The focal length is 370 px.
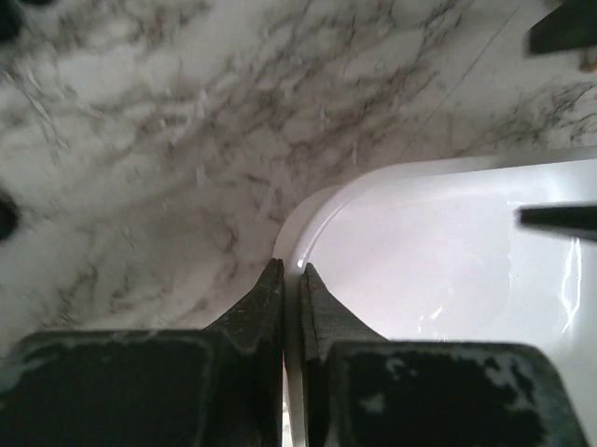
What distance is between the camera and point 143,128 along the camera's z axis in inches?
10.53

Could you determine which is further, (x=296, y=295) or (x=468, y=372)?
(x=296, y=295)

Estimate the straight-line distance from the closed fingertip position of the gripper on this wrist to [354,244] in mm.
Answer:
109

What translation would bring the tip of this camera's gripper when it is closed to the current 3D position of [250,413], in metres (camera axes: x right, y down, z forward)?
(-0.001, 0.010, -0.096)

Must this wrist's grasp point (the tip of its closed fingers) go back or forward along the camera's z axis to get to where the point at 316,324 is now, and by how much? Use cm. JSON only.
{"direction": "back", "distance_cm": 6.6}

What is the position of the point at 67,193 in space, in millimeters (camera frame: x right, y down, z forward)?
(-167, -23, 262)

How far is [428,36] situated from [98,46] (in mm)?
252

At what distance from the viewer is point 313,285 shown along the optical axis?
0.368 feet

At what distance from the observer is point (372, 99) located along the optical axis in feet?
0.913

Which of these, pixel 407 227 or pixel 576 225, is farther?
pixel 407 227

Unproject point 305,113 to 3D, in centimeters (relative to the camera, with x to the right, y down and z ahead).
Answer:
(0.5, -8.4, 27.5)

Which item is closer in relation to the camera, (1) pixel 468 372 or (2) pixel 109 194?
(1) pixel 468 372

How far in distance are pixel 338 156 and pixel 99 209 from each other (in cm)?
17.9

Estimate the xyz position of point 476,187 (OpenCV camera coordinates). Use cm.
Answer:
(13.6, -2.9, 27.9)

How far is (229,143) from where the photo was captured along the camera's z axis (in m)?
0.270

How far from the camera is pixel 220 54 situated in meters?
0.274

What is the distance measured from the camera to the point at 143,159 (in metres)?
0.266

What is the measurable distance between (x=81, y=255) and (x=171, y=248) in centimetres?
6.4

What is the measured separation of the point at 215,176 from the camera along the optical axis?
0.881 ft

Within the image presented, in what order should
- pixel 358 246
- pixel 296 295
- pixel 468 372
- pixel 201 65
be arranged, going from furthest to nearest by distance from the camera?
1. pixel 201 65
2. pixel 358 246
3. pixel 296 295
4. pixel 468 372

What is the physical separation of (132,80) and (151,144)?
0.167ft

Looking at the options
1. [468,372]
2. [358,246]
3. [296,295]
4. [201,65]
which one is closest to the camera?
[468,372]

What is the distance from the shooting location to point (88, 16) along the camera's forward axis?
0.885ft

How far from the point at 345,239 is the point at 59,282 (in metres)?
0.205

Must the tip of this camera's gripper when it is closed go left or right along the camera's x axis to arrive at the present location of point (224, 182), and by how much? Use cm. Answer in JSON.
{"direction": "left", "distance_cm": 4.8}

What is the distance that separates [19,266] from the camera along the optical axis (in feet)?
0.843

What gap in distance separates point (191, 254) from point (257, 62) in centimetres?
15.2
